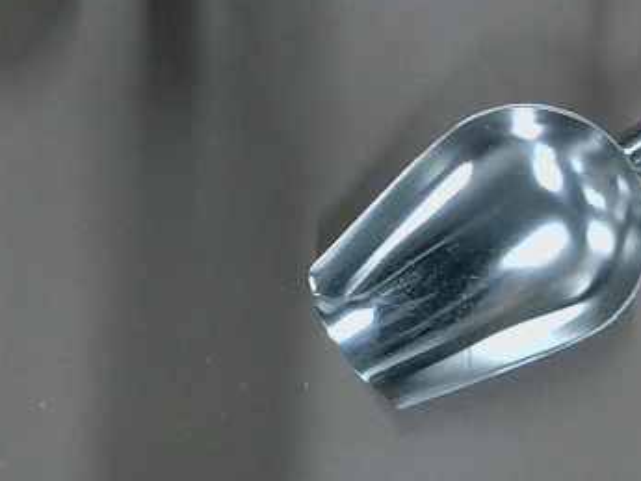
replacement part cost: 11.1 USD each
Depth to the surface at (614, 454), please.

14.5 inches

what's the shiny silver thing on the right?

It's a metal scoop.

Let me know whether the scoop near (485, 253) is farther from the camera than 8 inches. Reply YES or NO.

YES

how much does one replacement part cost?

11.1 USD

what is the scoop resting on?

a plain grey surface

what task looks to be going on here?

It can't be told for sure, but it may involve picking up or using the metal scoop.

